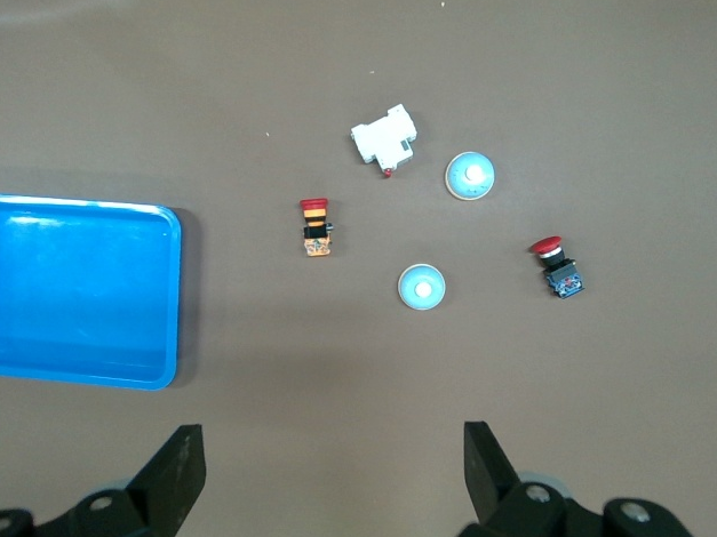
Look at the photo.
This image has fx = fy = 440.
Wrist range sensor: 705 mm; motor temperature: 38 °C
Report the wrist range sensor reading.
705 mm

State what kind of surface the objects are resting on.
They rest on a plain, smooth grey-brown surface.

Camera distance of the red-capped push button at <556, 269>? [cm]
57.3

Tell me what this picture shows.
A blue tray, two small red-topped components, two round light-blue discs with white centers and a white plastic part lie spread out in front of black gripper fingers.

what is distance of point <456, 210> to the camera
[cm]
60.6

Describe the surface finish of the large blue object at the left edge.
smooth and glossy, plain blue

